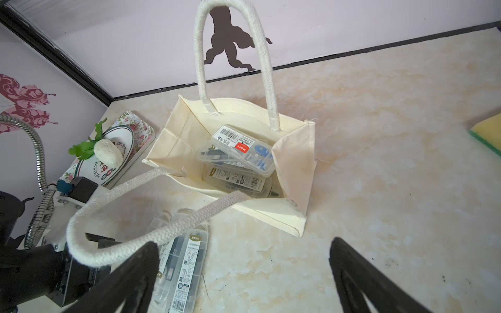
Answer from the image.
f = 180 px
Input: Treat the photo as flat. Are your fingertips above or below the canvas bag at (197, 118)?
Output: below
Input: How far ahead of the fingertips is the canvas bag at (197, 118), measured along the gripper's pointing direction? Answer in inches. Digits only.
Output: 10.0
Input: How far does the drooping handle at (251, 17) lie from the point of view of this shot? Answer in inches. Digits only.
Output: 6.5
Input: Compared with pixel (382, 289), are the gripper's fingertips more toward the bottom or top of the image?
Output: top
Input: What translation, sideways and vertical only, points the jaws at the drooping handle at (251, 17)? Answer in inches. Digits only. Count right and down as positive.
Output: (0.2, -4.7)
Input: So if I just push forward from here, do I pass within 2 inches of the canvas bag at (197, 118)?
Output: no
